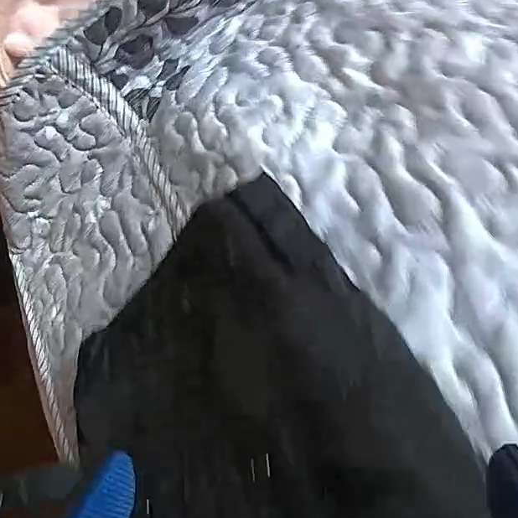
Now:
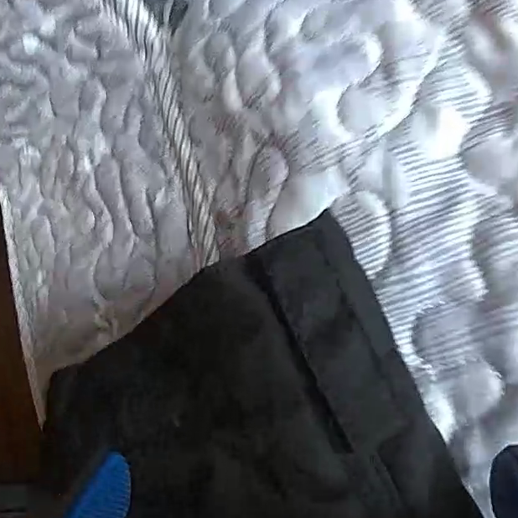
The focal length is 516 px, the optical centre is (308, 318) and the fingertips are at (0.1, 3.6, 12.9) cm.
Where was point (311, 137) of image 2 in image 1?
[248, 152]
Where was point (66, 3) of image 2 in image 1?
[76, 103]
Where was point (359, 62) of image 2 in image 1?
[270, 108]
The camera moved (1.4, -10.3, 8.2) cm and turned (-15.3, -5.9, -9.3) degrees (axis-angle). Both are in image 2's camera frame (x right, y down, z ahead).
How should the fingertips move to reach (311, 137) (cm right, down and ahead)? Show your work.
Same point in image 1: (248, 152)
Lens distortion: small
Corrected for the turn = (248, 152) rotated by (15.3, 5.9, 9.3) degrees = (340, -22)
Shift in y = -22 - 137 = -159 px
Pixels from centre = -22 - 318 = -340 px
Depth = (focal length × move down - pixels from centre × move ahead) / shift = (516 × (-10.3) - (-340) × 8.2) / (-159) = (-5314.8 - (-2788)) / (-159) = -2526.8 / (-159) = 15.9 cm
Right of the camera ≈ 0.1 cm
Down from the camera ≈ -5.8 cm
From the fingertips = (right, down, depth) - fingertips = (0.1, -5.8, 15.9) - (0.1, 3.6, 12.9) = (0.0, -9.4, 3.0) cm
Between the fingers? no
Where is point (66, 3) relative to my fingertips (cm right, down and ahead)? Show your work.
Same point in image 1: (76, 103)
Lens distortion: too large to triangulate
Depth by eye ≈ 17.9 cm
Right of the camera ≈ -10.8 cm
Down from the camera ≈ -14.0 cm
From the fingertips = (right, down, depth) - fingertips = (-10.8, -14.0, 17.9) - (0.1, 3.6, 12.9) = (-10.9, -17.6, 5.0) cm
Between the fingers? no
